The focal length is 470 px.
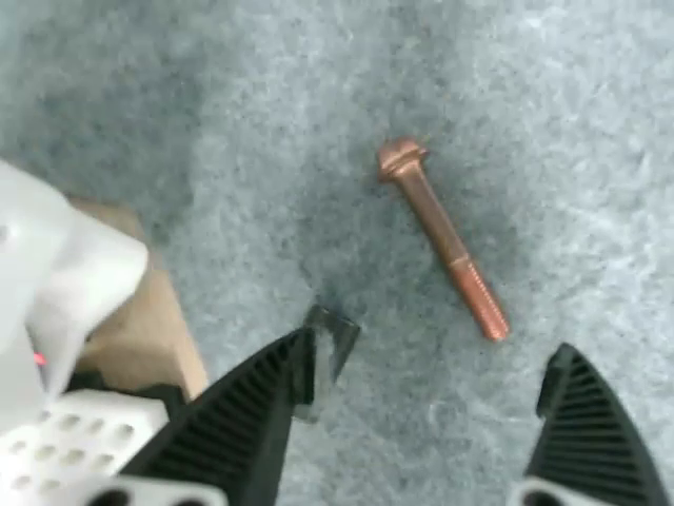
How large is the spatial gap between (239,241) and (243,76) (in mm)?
59

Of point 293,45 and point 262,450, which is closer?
point 262,450

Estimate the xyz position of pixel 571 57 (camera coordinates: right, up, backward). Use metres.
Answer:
(0.079, 0.070, -0.170)

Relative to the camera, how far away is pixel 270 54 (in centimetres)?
16.9

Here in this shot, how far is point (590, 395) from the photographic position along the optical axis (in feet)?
0.332

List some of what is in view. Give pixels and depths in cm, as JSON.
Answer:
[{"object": "loose bolt", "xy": [442, 237], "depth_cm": 15.4}]

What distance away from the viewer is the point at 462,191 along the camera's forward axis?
163mm

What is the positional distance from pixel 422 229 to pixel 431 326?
33mm

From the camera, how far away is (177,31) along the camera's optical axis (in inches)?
6.70

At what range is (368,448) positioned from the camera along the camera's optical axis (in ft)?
0.499

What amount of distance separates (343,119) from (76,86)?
95mm

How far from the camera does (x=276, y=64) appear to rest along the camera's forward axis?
16.9 centimetres

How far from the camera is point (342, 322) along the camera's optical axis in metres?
0.156

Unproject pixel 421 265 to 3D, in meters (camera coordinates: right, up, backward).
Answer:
(0.025, -0.004, -0.160)

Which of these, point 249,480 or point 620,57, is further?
point 620,57

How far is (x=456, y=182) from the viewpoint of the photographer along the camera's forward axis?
0.164 m

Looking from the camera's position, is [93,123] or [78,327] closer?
[78,327]

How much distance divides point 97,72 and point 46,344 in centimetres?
9.8
